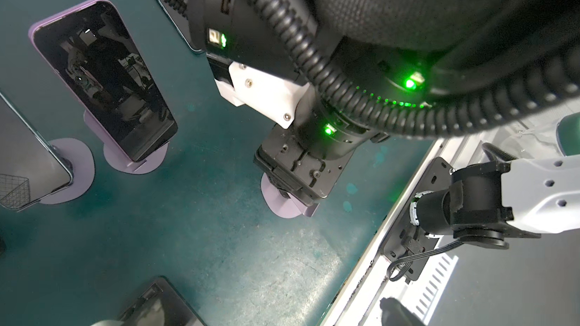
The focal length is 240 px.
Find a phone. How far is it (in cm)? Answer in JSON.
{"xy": [82, 39], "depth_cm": 20.1}
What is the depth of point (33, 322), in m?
0.279
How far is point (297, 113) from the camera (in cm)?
18.0
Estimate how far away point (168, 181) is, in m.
0.337
